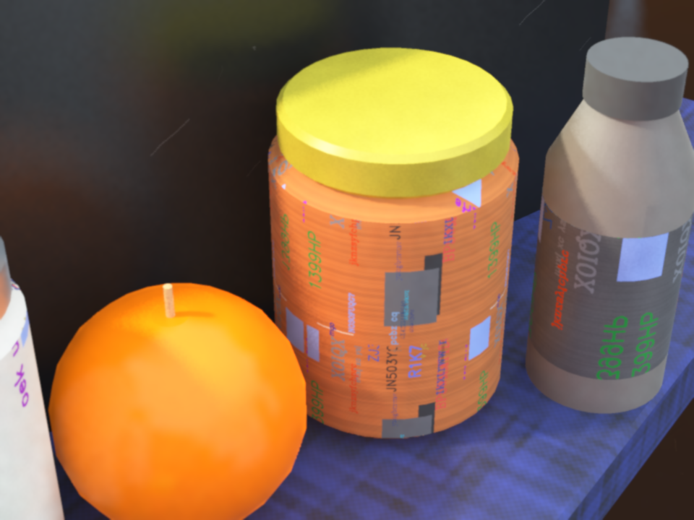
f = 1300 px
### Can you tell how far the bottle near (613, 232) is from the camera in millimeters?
399 mm, roughly.

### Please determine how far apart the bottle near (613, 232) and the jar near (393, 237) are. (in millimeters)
About 72 mm, straight-line.

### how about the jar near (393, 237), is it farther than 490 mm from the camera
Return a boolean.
False

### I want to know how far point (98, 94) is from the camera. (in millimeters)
Point (98, 94) sits about 384 mm away.

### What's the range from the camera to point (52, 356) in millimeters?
It's 419 mm away.

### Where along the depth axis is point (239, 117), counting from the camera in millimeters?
Somewhere near 421 mm.

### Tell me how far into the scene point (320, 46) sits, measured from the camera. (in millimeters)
About 428 mm.

